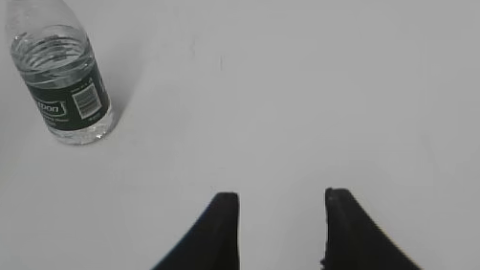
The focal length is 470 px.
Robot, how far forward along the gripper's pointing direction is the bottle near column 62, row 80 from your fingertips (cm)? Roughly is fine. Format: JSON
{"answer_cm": 25}
